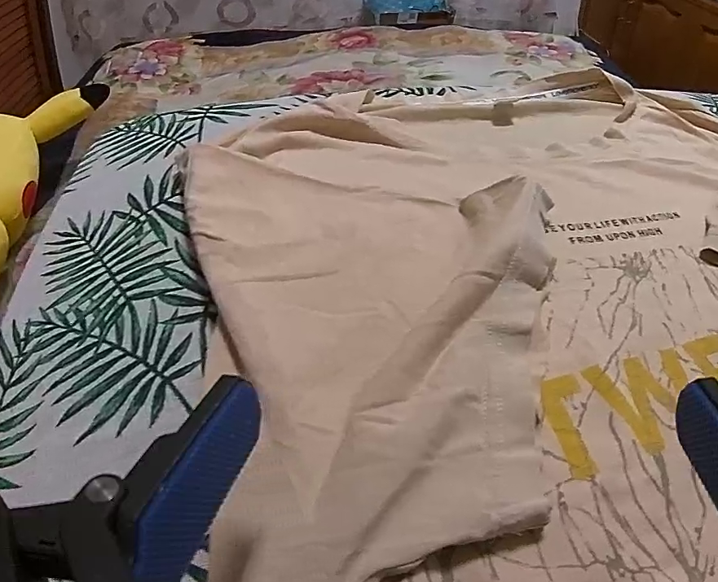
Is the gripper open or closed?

It is open.

Give me the depth of the leaf-patterned bed cover at [91, 284]. Answer in inches.

9.4 inches.

distance from camera to the spot at [146, 225], in inches?

10.7 inches.

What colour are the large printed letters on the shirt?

The large printed letters are yellow.

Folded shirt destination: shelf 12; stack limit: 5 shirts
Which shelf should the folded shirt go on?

The folded shirt should go on shelf 12.

How far from the camera would you say the spot at [487, 13] is, in inches?

74.3 inches.

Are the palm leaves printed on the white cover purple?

No, the palm leaves on the white cover are green.

Need depth of the beige T-shirt at [636, 185] from the camera. Answer in inches.

11.0 inches.

